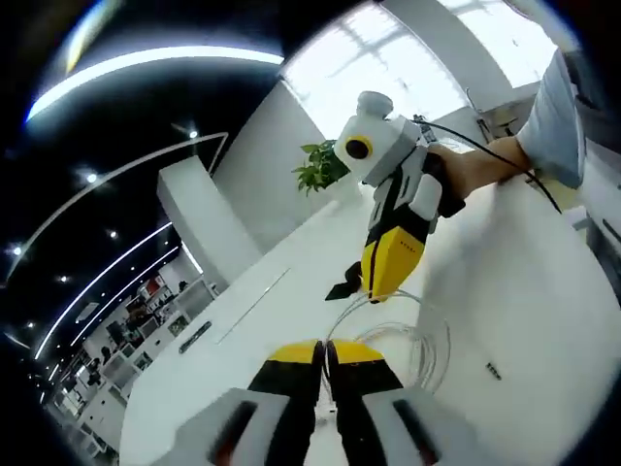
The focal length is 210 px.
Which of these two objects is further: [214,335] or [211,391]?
[214,335]

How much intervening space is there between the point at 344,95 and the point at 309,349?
2.592 meters

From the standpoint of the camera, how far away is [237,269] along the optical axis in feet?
8.359

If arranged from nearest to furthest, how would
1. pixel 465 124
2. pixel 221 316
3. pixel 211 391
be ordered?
pixel 211 391, pixel 221 316, pixel 465 124

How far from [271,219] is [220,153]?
159.7cm

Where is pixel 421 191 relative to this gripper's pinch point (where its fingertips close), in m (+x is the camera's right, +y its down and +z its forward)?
(0.074, -0.088, 0.005)

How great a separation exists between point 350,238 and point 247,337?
307 millimetres

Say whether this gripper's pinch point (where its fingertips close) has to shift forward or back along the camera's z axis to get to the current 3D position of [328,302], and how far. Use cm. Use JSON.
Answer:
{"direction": "forward", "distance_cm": 15.4}

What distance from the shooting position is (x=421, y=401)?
4.9 centimetres

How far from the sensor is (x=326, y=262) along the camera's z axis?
1.405ft

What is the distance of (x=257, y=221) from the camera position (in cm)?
356.7

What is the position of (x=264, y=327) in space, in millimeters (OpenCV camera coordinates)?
(-98, 144, 327)

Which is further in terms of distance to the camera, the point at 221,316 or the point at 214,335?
the point at 221,316

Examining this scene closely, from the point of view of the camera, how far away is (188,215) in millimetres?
2250

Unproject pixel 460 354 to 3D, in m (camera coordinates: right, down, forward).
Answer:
(0.099, 0.077, 0.104)

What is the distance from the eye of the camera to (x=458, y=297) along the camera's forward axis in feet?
0.491

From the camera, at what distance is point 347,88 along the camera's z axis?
186.7cm

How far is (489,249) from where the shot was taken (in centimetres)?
16.4

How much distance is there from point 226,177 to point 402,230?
3959 millimetres

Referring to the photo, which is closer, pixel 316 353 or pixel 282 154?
pixel 316 353

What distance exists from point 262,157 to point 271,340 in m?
3.079

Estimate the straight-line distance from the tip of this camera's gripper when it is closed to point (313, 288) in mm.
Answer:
229

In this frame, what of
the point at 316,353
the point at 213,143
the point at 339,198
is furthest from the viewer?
the point at 213,143

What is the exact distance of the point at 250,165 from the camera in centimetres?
302.6

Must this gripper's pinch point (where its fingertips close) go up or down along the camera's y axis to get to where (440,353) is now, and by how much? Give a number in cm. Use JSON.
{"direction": "down", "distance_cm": 3.0}

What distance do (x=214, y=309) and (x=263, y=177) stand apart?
8.939 feet

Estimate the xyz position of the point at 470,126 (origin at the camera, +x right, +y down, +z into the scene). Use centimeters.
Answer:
(162.8, -129.0, 150.4)
